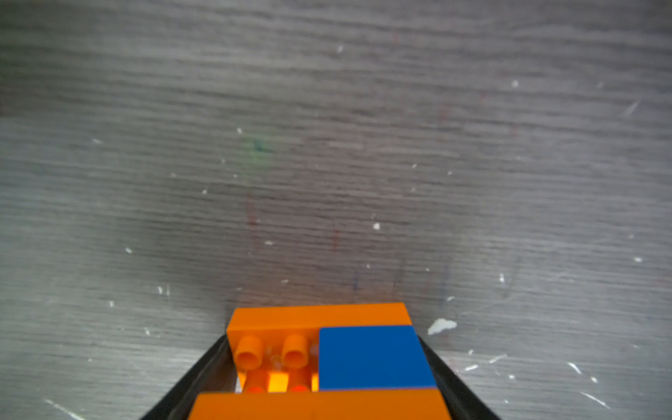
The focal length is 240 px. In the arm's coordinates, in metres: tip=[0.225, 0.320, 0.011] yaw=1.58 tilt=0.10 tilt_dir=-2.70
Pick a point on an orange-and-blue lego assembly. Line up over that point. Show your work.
Orange-and-blue lego assembly: pixel (316, 316)
Spot straight below the gripper: (328, 345)
Error right in the image ≈ -0.004 m
Error up in the image ≈ 0.019 m
Image right, in the arm's axes = (cos(yaw), sin(yaw)) = (cos(1.58), sin(1.58)) = (-0.009, 1.000)
Image up, in the arm's axes = (-sin(yaw), cos(yaw)) = (-1.000, -0.009)
Move = error right * image right + error up * image up = -0.004 * (-0.009, 1.000) + 0.019 * (-1.000, -0.009) = (-0.019, -0.004) m
New position = tip + move = (0.225, 0.320) + (-0.019, -0.004) = (0.206, 0.316) m
Length of the move = sqrt((-0.019)^2 + (-0.004)^2) = 0.019 m
Already lined up (within 0.02 m)? 0.019 < 0.02, so yes
